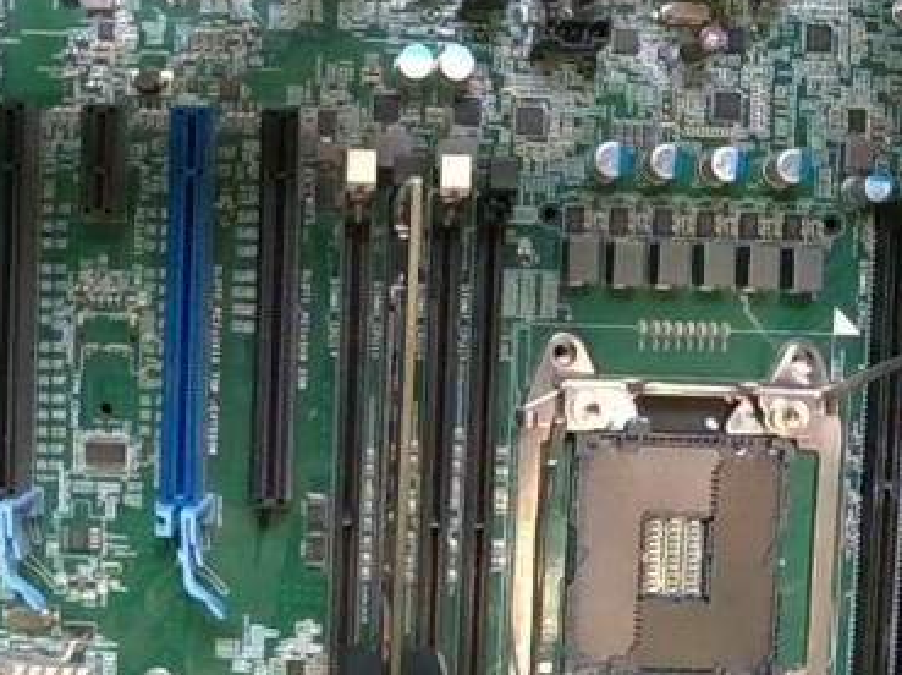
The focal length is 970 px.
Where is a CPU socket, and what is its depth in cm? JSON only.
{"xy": [678, 546], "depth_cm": 22.8}
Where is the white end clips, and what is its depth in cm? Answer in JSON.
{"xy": [363, 172], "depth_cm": 20.8}
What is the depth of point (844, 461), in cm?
22.8
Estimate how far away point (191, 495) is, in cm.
21.8
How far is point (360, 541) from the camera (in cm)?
22.7
